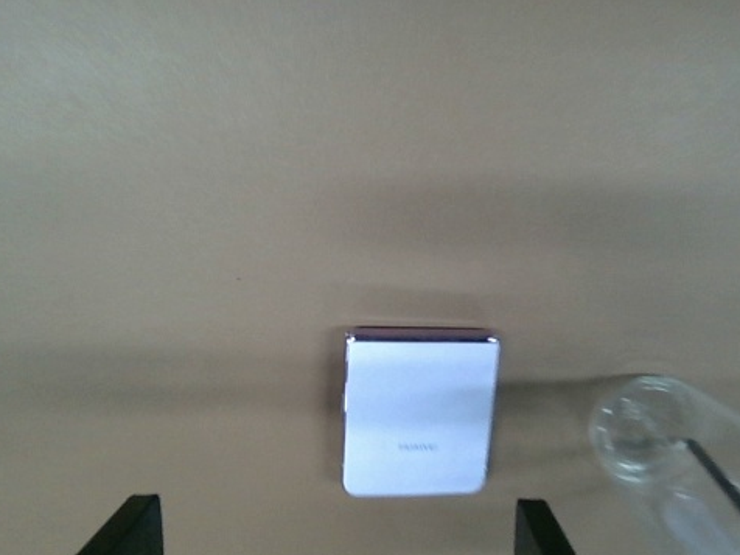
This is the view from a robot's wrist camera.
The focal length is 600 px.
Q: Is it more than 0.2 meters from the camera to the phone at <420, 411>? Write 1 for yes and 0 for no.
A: 1
